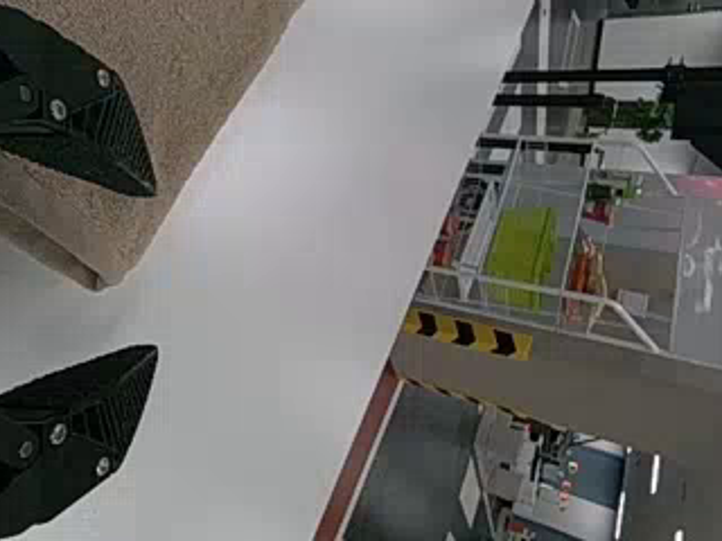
Judge whether the point at x=427, y=138 lies more than 0.8 m away from the camera. Return a boolean. False
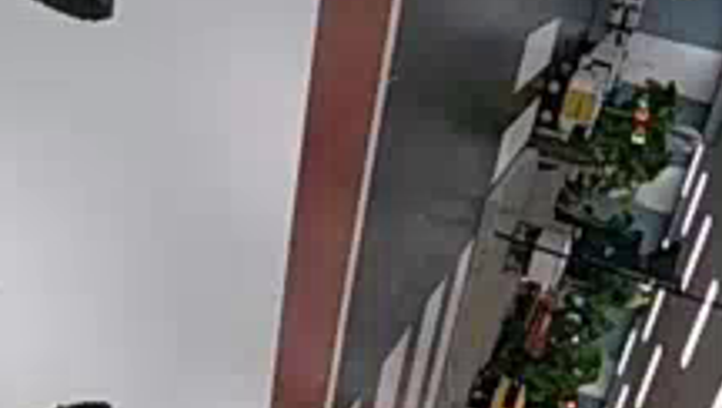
Judge whether the point at x=686, y=51 lies more than 20 m away from the camera. Return a boolean. False
